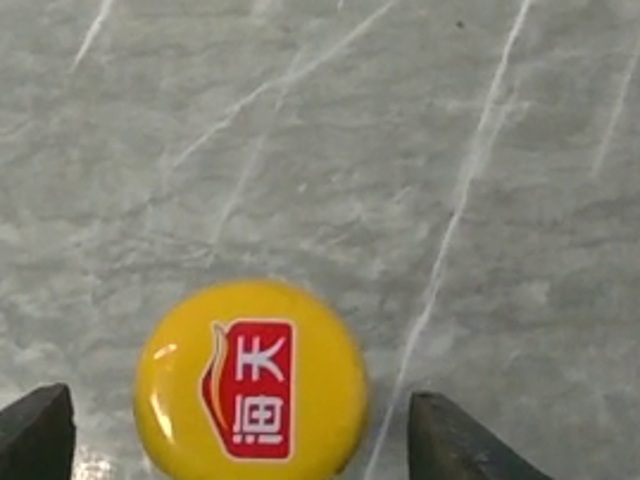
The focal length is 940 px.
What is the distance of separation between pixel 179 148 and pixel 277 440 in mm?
224

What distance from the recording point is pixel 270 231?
32.9 cm

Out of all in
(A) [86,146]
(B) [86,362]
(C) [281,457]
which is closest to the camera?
(C) [281,457]

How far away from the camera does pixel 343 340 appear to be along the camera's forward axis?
13.1cm

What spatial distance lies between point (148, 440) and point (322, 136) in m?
0.22

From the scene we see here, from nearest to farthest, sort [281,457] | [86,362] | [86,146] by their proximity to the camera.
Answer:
[281,457] → [86,362] → [86,146]

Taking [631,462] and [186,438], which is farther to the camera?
[631,462]

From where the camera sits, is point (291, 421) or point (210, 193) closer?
point (291, 421)

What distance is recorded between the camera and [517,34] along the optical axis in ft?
1.16

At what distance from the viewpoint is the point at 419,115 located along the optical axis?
344 millimetres

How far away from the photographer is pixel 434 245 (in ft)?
1.09

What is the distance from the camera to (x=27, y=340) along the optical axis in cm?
31.4

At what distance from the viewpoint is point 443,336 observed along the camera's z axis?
0.32 m

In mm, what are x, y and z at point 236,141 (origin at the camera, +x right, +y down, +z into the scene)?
(-30, -35, 337)

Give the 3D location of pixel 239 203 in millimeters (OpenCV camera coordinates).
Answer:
(-29, -13, 331)

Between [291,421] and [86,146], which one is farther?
[86,146]

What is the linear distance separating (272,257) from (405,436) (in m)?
0.08

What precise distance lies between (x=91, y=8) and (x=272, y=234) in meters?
0.11

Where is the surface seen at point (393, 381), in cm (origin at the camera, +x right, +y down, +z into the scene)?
(2.5, 4.8, 31.8)

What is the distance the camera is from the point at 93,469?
304mm

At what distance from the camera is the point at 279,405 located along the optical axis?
12.6 centimetres

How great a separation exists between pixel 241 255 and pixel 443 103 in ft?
0.30

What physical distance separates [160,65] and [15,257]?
0.09 meters
